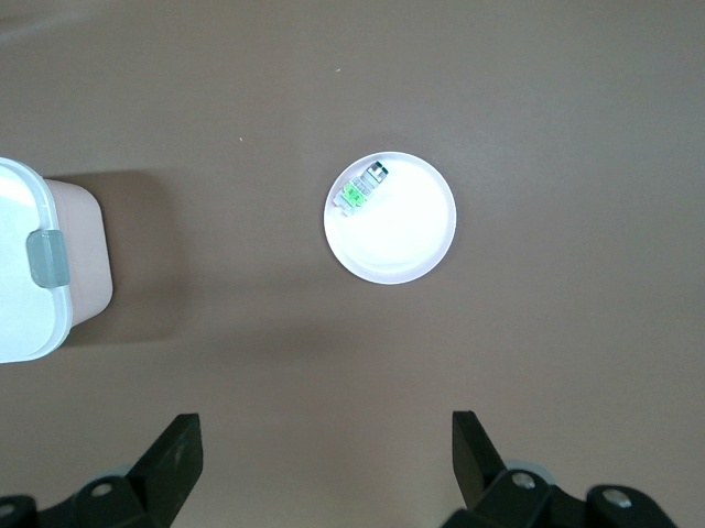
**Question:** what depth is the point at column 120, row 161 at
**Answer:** approx. 0.617m

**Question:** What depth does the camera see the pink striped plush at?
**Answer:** no pink striped plush in view

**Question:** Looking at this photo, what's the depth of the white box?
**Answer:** approx. 0.488m

